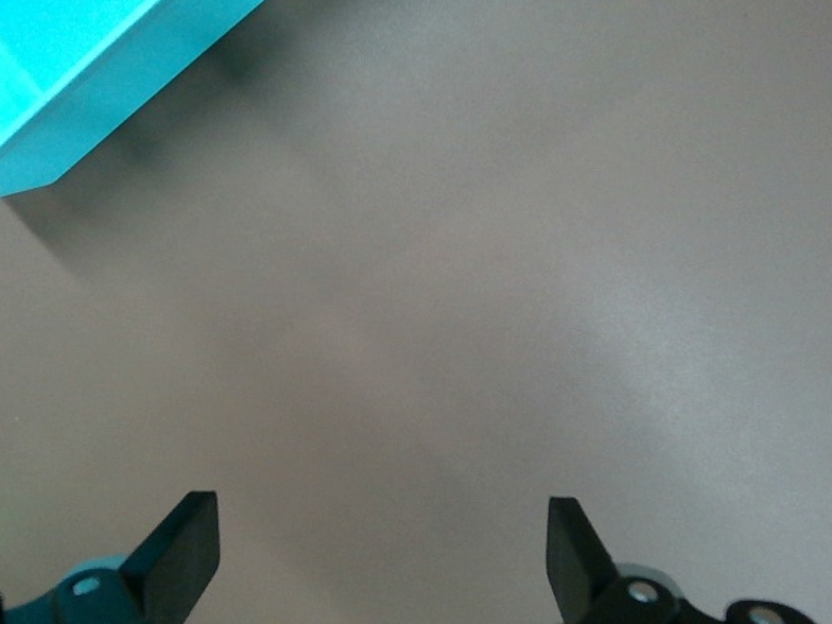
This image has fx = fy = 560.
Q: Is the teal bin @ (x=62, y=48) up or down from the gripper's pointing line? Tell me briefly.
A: Shift up.
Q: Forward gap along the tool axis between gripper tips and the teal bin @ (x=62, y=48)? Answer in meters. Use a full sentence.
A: For the fingertips to be even with the teal bin @ (x=62, y=48), the arm must advance 0.182 m.
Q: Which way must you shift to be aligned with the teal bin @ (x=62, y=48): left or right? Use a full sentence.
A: To center on the teal bin @ (x=62, y=48), the arm must translate left.
